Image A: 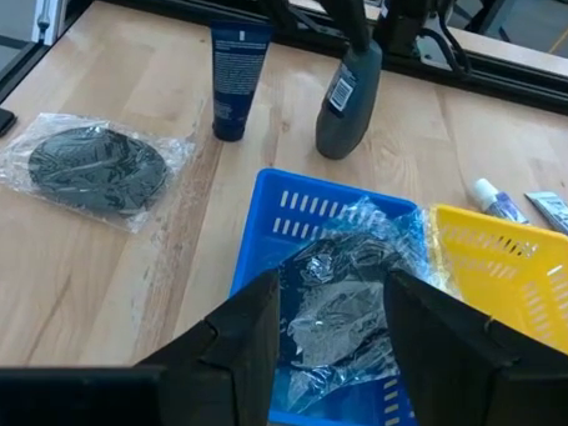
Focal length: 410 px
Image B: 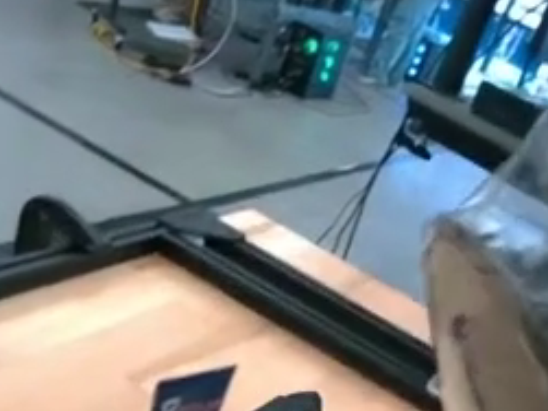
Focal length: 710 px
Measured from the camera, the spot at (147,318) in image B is 23 inches away.
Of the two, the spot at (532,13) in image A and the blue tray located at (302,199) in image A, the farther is the spot at (532,13) in image A.
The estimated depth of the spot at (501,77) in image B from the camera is 41 inches.
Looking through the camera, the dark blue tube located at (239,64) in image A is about 12 inches away.
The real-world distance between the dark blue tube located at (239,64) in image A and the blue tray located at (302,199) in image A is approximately 5 inches.
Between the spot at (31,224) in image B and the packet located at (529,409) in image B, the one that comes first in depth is the packet located at (529,409) in image B.
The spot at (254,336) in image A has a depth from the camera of 3 inches.
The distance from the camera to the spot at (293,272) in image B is 27 inches.
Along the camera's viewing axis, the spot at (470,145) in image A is 17 inches out.
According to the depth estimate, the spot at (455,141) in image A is 17 inches from the camera.
